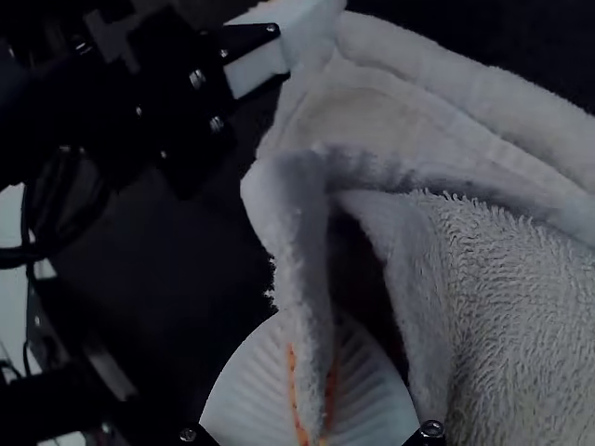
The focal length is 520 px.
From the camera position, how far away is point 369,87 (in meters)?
0.22

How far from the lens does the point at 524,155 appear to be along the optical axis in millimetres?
178

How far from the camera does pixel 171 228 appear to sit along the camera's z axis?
348 millimetres

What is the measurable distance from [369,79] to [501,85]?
0.197ft

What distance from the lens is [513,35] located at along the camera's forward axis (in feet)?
0.63

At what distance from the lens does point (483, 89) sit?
0.610 feet

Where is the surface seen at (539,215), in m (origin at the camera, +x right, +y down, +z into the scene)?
(0.084, -0.006, 0.166)

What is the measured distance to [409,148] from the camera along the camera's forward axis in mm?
206

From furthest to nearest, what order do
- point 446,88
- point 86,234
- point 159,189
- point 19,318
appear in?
point 19,318 → point 86,234 → point 159,189 → point 446,88

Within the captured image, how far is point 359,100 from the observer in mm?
219

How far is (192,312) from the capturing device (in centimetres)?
34.4

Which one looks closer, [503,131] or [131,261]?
[503,131]

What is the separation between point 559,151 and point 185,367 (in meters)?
0.29

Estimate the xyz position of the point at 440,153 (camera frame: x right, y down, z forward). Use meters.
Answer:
(0.054, -0.031, 0.197)

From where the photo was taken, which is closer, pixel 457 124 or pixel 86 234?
pixel 457 124

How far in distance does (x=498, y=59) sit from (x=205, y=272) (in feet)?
0.73

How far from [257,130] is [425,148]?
0.12m
